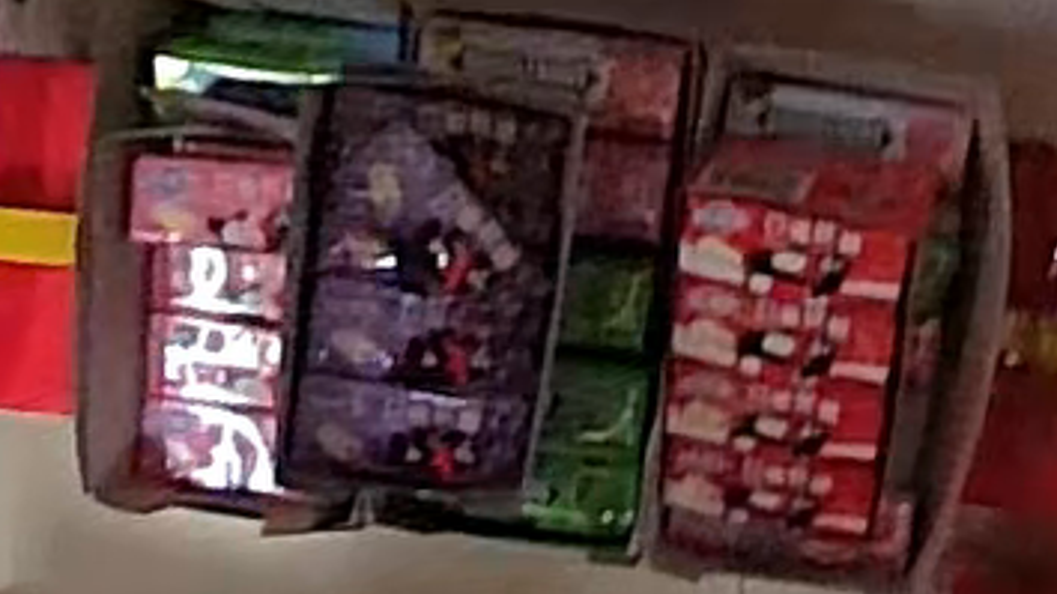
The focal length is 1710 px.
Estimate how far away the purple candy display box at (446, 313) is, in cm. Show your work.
Endpoints: (447, 82), (404, 492)
Physical size ≈ 12.2 cm
Size in the image = √((447 - 404)² + (492 - 82)²) = 412 px
Distance = focal length · physical size / size in the image = 1710 · 12.2 / 412 = 50.6 cm
